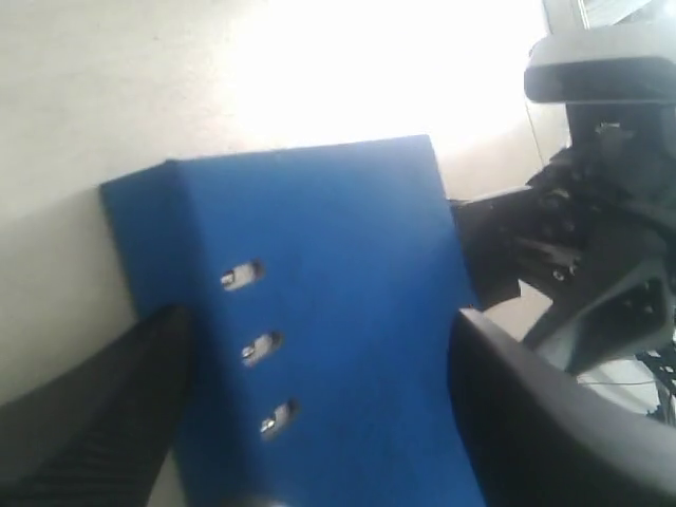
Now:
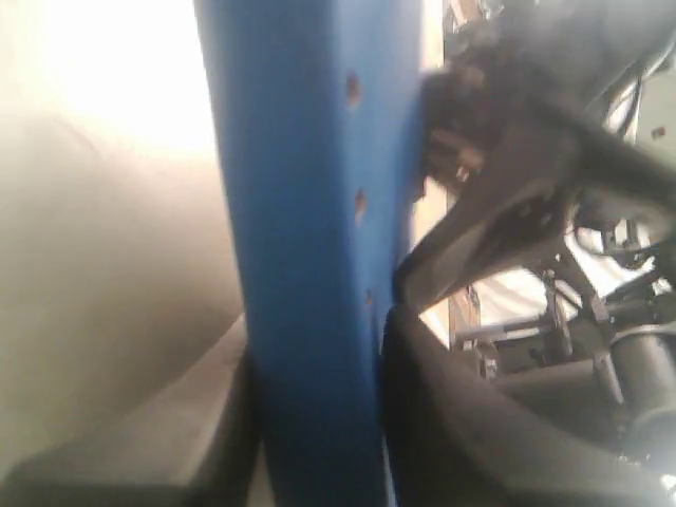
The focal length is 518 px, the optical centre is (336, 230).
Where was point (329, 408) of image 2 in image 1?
moved
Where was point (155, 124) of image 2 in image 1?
[331, 115]
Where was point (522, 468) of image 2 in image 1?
on the gripper
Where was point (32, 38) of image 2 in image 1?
[255, 27]
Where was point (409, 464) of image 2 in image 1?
on the gripper
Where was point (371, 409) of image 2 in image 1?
on the gripper
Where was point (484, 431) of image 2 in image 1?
on the gripper
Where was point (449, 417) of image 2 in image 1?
on the gripper
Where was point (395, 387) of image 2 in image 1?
on the gripper
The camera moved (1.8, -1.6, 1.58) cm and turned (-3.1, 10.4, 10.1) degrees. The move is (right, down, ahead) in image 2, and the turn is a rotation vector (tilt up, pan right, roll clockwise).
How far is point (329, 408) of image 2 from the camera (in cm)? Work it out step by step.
In image 1: it moved, so can't triangulate
Depth ≈ 8.6 cm
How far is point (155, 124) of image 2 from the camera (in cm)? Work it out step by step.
In image 1: (331, 115)
Lens distortion: small
With the camera's turn undone = (331, 115) rotated by (3.1, -10.4, -10.1) degrees = (212, 94)
Shift in x = 212 − 155 = 57 px
Pixels from centre = 212 − 336 = -124 px
Depth = (focal length × move right − pixels from centre × move ahead) / shift = (518 × 1.8 − (-124) × 1.58) / 57 = (932.4 − (-195.92)) / 57 = 1128.32 / 57 = 19.8 cm
